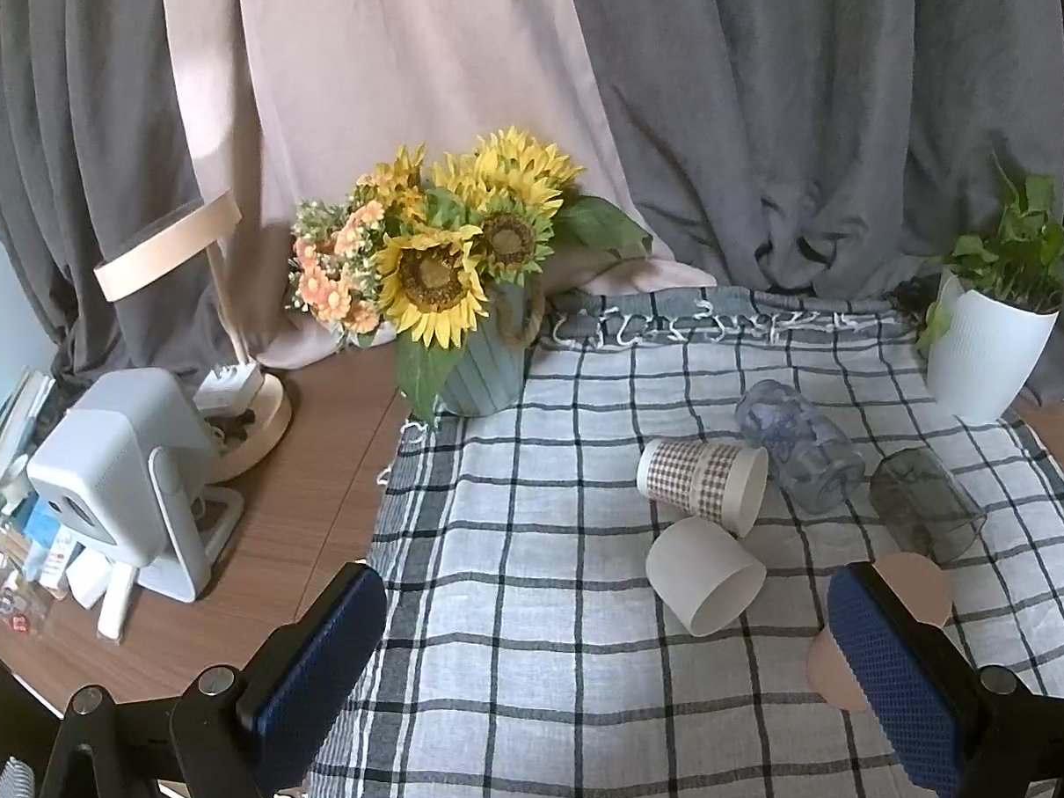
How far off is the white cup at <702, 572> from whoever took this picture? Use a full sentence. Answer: Looking through the camera, the white cup at <702, 572> is about 33.7 centimeters away.
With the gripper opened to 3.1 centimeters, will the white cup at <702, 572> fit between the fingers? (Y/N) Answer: N
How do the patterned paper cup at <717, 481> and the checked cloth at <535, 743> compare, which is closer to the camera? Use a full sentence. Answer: Depth-wise, of the patterned paper cup at <717, 481> and the checked cloth at <535, 743>, the nearer is the checked cloth.
